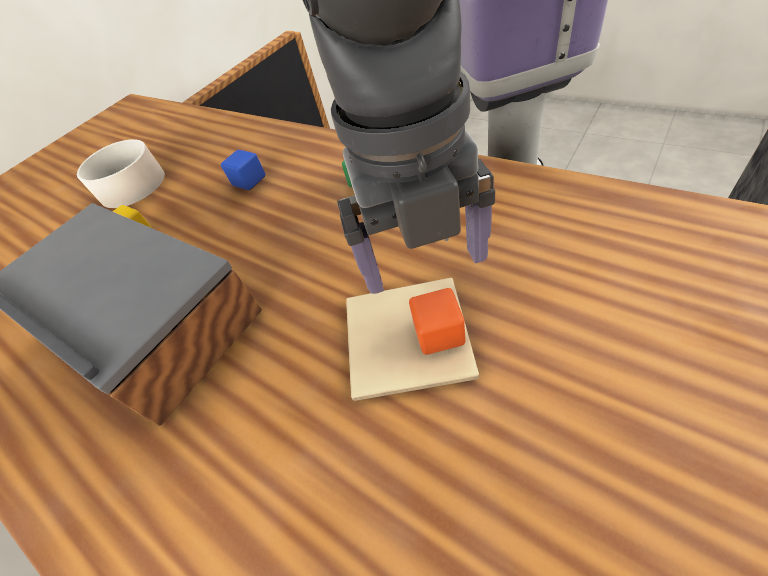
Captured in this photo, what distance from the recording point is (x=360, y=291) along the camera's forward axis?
1.288 ft

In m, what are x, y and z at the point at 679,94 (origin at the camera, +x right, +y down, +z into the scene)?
(1.641, -1.074, 2.277)

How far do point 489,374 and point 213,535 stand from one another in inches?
8.89

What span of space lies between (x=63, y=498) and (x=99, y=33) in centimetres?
113.9

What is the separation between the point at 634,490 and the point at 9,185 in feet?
3.036

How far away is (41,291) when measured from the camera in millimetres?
363

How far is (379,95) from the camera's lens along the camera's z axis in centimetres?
17.6

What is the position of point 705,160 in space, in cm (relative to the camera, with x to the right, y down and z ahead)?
(161.0, -63.8, 205.4)

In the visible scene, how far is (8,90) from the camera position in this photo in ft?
2.958

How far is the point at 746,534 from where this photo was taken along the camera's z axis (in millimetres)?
229

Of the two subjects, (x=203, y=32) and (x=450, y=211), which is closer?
(x=450, y=211)

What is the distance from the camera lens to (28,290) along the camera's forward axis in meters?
0.368

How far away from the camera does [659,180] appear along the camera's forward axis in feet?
6.648

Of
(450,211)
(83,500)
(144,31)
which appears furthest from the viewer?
(144,31)

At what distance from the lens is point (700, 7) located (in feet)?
6.479

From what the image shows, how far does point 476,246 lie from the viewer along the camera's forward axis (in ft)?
0.939

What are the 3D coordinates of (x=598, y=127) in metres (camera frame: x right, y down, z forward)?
(1.244, -0.931, 2.378)

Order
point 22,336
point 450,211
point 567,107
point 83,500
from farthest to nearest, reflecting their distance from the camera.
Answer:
1. point 567,107
2. point 22,336
3. point 83,500
4. point 450,211

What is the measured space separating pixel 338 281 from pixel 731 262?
0.339 metres

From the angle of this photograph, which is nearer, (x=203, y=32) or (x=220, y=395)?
(x=220, y=395)

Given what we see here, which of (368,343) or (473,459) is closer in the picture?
(473,459)

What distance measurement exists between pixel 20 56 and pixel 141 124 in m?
0.461

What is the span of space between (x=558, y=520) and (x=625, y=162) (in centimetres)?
236.8
